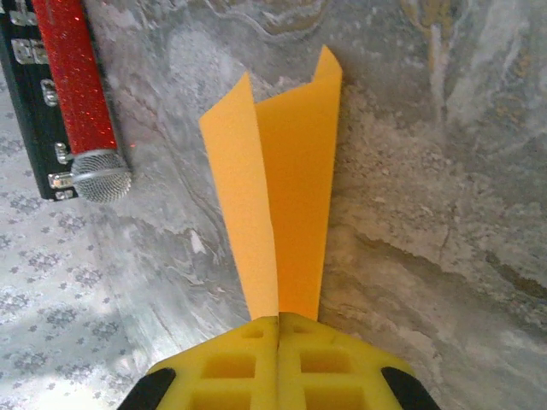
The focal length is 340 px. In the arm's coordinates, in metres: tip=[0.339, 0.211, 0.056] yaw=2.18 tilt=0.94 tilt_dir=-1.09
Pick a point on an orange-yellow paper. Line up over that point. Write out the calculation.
Orange-yellow paper: pixel (293, 128)
Going straight down, the gripper lands at: (370, 282)
Gap right in the picture: about -0.033 m
Gap up in the picture: about 0.050 m
Picture right, in the arm's axes = (cos(yaw), sin(yaw)) = (cos(2.18), sin(2.18)) = (-0.572, 0.820)
Picture up, in the arm's axes = (-sin(yaw), cos(yaw)) = (-0.820, -0.572)
Move = gap right * picture right + gap up * picture up = -0.033 * (-0.572, 0.820) + 0.050 * (-0.820, -0.572) = (-0.022, -0.056) m
Target = tip + move = (0.339, 0.211) + (-0.022, -0.056) = (0.317, 0.155) m
Length of the move = sqrt((-0.022)^2 + (-0.056)^2) = 0.060 m
Already lined up (within 0.02 m)? 0.060 >= 0.02, so no
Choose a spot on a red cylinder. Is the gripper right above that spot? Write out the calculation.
Red cylinder: pixel (61, 17)
Going straight down, the gripper lands at: (370, 282)
Gap right in the picture: about -0.317 m
Gap up in the picture: about 0.127 m
Picture right, in the arm's axes = (cos(yaw), sin(yaw)) = (cos(2.18), sin(2.18)) = (-0.572, 0.820)
Picture up, in the arm's axes = (-sin(yaw), cos(yaw)) = (-0.820, -0.572)
Move = gap right * picture right + gap up * picture up = -0.317 * (-0.572, 0.820) + 0.127 * (-0.820, -0.572) = (0.077, -0.333) m
Target = tip + move = (0.339, 0.211) + (0.077, -0.333) = (0.416, -0.122) m
Length of the move = sqrt(0.077^2 + (-0.333)^2) = 0.342 m
Lined up (within 0.02 m)? 0.342 >= 0.02, so no
